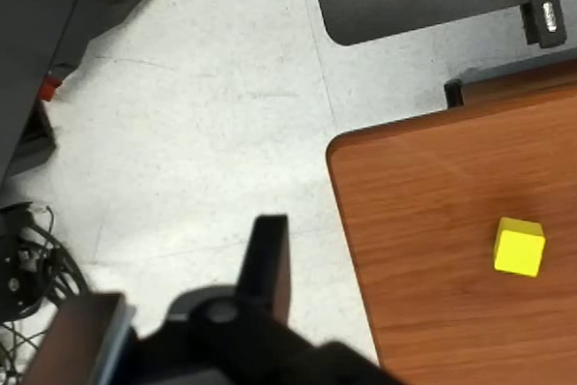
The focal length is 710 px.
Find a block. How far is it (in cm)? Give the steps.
Pixel: (522, 237)
Edge pixels: (513, 273), (524, 220)
Size in pixels = √((524 - 513)² + (273 - 220)²) = 54 px
Real size ≈ 3.8 cm
Depth = focal length × real size / size in pixels = 710 × 3.8 / 54 = 50.0 cm
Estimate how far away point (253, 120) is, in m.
1.43
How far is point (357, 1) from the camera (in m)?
0.55
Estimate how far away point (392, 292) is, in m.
0.55
